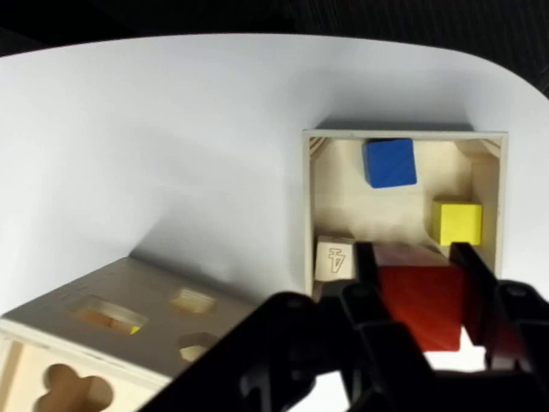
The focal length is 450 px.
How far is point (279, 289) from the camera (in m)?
0.368
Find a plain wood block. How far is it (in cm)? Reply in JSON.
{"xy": [335, 260], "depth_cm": 32.6}
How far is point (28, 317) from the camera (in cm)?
23.0
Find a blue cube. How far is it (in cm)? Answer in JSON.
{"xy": [390, 163], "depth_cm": 29.5}
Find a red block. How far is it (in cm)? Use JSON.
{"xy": [423, 305], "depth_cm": 14.6}
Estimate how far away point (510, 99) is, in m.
0.340
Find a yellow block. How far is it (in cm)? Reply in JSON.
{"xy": [459, 224], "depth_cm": 32.7}
